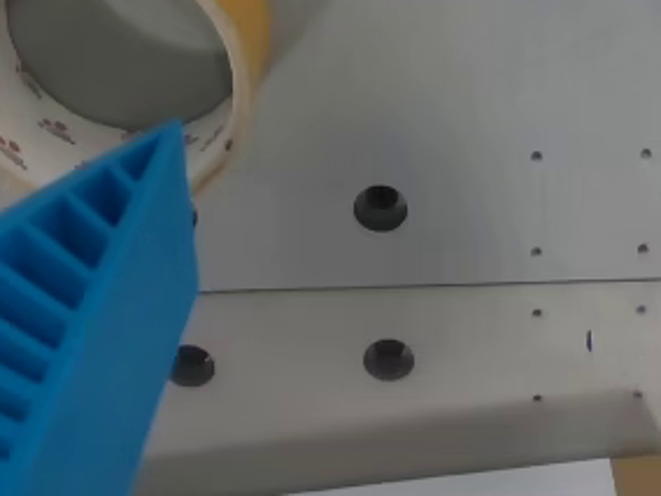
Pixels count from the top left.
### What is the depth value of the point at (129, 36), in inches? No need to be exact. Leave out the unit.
18

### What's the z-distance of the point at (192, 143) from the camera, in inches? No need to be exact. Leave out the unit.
18

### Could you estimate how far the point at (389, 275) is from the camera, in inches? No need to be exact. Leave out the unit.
19

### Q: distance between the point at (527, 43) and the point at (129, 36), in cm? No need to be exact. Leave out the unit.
13

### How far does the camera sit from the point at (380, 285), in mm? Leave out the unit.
488

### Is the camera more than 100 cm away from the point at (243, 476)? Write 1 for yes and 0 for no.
0

